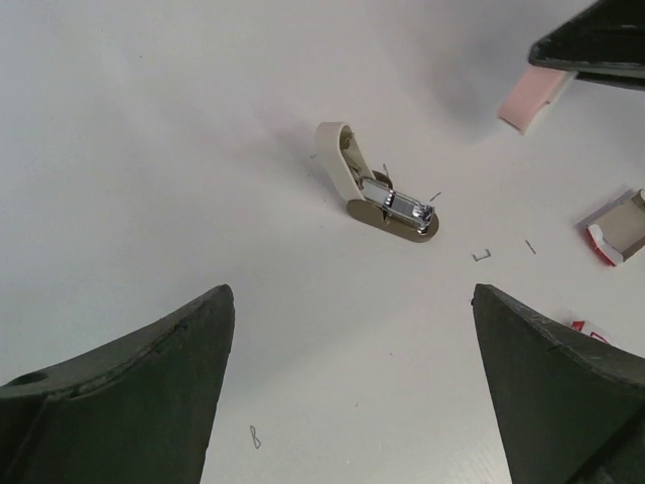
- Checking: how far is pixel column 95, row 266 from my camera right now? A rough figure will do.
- 266mm.
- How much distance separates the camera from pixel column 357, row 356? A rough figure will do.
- Around 266mm.
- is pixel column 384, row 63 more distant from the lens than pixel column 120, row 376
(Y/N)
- Y
